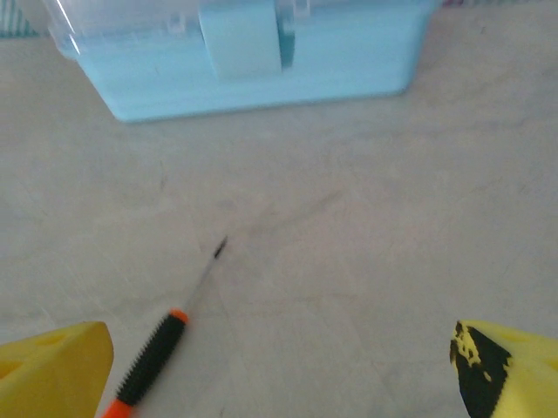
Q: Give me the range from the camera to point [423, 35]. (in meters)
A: 0.232 meters
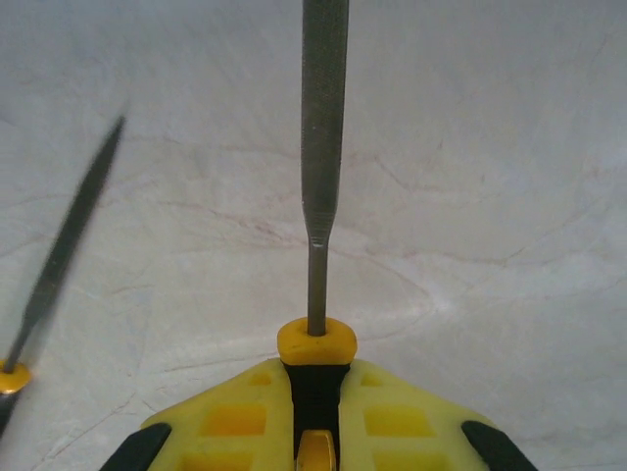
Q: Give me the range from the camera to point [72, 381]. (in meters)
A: 0.164 meters
